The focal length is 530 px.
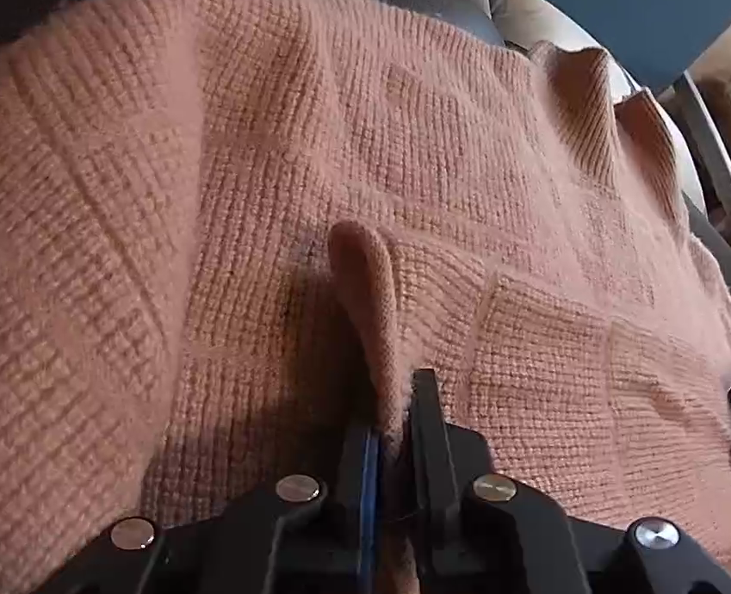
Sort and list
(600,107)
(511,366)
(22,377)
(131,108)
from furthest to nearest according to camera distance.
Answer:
(600,107)
(511,366)
(131,108)
(22,377)

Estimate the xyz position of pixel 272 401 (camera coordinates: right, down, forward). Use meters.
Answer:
(-0.020, 0.023, 0.112)

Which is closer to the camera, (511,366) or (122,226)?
(122,226)

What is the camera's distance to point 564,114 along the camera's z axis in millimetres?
254

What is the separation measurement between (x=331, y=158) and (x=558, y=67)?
200 mm

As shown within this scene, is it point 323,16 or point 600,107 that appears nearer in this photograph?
point 323,16

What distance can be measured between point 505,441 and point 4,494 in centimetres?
11.9

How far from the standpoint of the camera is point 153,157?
95 mm

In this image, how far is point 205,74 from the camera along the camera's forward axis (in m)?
0.12

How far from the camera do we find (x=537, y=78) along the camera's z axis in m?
0.25

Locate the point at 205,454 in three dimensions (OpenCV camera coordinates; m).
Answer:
(-0.032, 0.032, 0.100)

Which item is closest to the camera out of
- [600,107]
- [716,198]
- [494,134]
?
[494,134]

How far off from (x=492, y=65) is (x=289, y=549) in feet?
0.72

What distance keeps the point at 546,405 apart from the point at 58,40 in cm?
16.3

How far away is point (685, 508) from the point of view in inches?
7.16

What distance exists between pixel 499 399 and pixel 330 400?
52mm

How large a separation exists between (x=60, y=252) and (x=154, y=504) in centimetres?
5.0

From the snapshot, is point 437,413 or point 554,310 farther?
point 554,310

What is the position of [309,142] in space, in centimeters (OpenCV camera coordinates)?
(-1.5, -4.0, 13.5)

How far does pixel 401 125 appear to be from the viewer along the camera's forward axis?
0.17 metres

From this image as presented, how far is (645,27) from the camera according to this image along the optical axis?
0.76 meters

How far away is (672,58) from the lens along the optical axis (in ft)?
2.67

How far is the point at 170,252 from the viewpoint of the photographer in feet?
0.31
